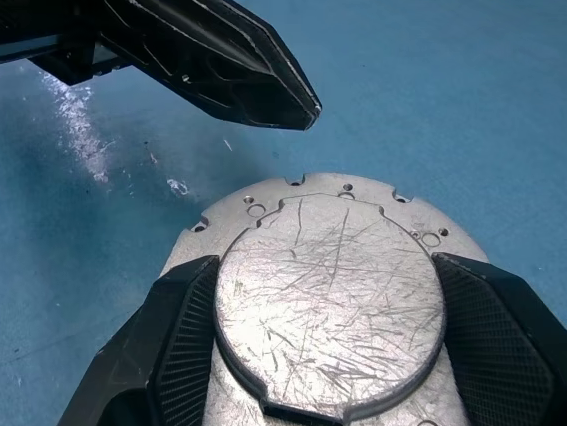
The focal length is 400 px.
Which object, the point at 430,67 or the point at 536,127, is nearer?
the point at 536,127

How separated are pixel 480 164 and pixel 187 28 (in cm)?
16.5

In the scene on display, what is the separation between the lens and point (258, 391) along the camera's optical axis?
3.15 inches

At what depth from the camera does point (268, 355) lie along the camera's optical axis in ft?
0.273

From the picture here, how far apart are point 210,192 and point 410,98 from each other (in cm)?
14.1

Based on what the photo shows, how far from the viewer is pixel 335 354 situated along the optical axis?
0.083 metres

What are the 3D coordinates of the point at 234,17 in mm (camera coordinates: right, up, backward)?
(-13, 52, -107)

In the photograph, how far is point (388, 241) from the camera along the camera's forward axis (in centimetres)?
10.5

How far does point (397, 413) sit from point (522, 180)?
0.169 m

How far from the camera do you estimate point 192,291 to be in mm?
82

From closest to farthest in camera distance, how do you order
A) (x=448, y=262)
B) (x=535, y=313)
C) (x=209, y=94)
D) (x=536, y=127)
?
(x=535, y=313) < (x=448, y=262) < (x=209, y=94) < (x=536, y=127)

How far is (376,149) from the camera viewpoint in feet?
0.675

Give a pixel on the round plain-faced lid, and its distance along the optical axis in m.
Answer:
[329, 301], 0.092 m

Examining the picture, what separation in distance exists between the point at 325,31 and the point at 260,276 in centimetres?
23.6

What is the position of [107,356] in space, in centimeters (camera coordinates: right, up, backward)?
(-2.9, -2.4, -6.5)

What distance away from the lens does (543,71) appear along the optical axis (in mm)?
276

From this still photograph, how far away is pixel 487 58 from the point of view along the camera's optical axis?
28.0 cm

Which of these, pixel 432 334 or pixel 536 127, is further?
pixel 536 127
